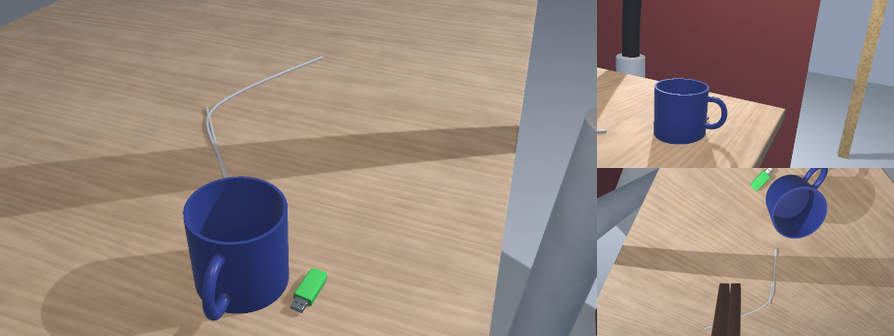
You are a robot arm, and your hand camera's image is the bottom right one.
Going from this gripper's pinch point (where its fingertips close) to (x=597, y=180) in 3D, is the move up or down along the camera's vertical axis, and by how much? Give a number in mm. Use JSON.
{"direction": "up", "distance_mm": 386}

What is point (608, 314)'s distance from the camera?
55.4 cm

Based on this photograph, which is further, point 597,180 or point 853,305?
point 597,180

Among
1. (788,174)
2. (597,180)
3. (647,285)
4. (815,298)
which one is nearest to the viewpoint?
(788,174)

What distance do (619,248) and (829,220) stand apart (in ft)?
5.044

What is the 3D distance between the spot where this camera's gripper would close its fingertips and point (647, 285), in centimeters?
44.5

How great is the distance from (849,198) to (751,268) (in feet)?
0.874

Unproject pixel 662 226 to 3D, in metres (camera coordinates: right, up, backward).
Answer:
(-0.180, 0.055, -0.393)

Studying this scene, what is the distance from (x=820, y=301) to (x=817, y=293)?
0.126 ft

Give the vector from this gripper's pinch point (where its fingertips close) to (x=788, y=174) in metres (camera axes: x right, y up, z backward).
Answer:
(0.091, 0.176, -0.210)

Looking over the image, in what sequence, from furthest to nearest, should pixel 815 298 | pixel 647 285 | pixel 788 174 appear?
pixel 815 298 > pixel 647 285 > pixel 788 174

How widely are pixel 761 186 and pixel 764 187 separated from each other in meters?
0.011

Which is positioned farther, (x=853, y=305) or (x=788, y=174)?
(x=853, y=305)

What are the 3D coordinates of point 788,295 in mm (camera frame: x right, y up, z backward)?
(125, -127, -529)

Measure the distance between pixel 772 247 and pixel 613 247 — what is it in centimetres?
144.1

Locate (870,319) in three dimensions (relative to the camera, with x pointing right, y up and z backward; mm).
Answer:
(422, -228, -608)

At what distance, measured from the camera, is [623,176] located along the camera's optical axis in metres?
1.108

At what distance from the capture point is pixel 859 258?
45.9 centimetres

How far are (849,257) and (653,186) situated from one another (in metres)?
0.474

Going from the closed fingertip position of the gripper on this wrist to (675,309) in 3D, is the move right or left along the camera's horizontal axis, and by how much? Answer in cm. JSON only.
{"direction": "left", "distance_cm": 20.1}

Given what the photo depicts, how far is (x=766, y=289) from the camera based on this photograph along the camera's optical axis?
51.3 centimetres

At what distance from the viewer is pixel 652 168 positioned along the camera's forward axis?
1.087m

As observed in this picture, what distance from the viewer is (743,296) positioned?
526mm

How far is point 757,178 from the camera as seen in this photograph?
33.4 centimetres

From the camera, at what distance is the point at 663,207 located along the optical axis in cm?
36.9

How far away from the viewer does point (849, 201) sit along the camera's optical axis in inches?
14.72
